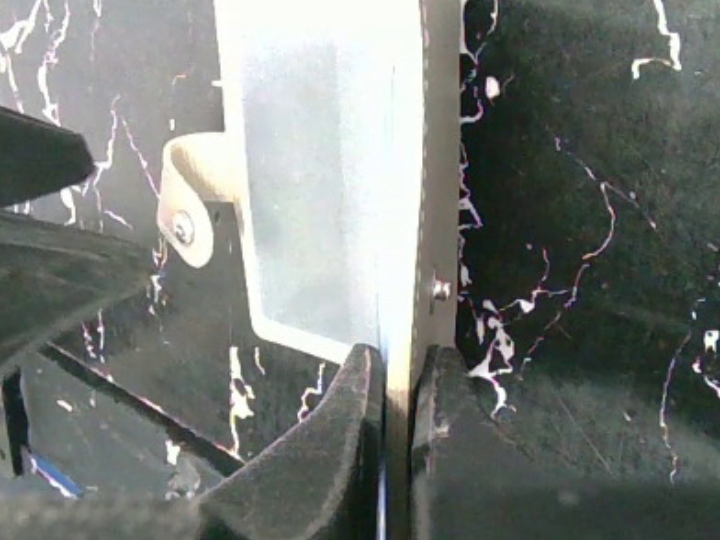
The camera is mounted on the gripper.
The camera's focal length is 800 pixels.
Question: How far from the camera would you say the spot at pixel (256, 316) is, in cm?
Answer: 23.9 cm

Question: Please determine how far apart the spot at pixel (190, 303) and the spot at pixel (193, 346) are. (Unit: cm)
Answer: 1.6 cm

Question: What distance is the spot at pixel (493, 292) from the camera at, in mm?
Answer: 194 mm

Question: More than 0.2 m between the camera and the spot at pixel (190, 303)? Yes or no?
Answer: yes

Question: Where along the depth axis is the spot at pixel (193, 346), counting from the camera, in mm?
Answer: 286 mm

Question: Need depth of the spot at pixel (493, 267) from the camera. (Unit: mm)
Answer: 192 mm

